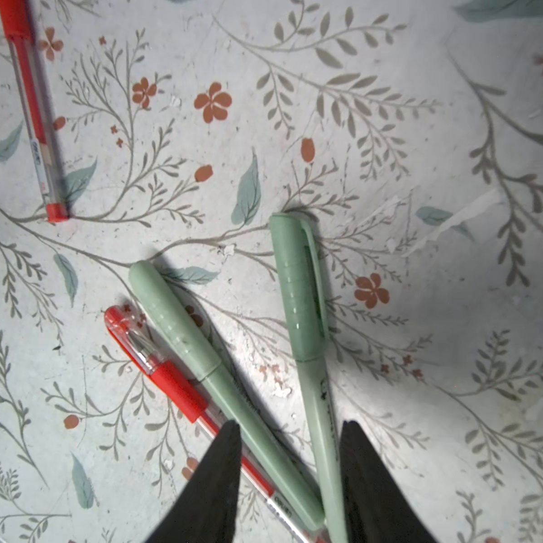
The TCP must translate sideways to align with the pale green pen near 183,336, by 2.0 inches left.
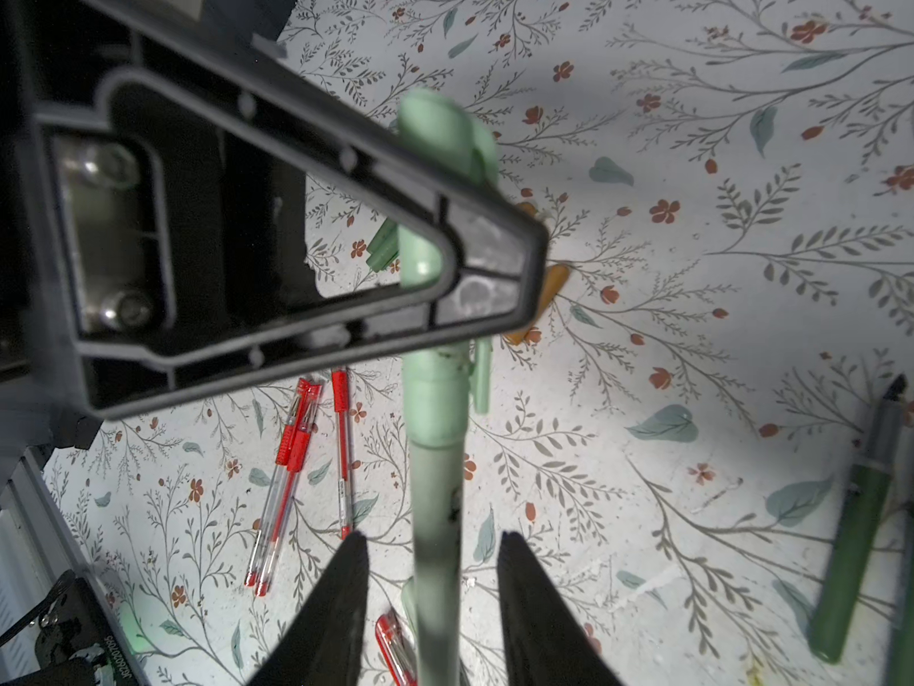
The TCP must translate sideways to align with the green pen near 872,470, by 7.6 inches right.
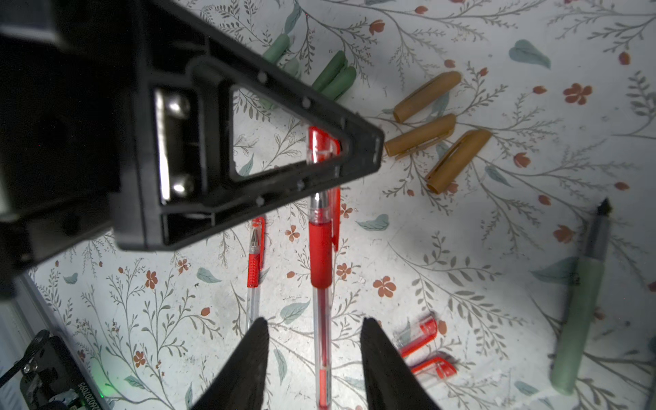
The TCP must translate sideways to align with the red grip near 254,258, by 2.5 inches left.
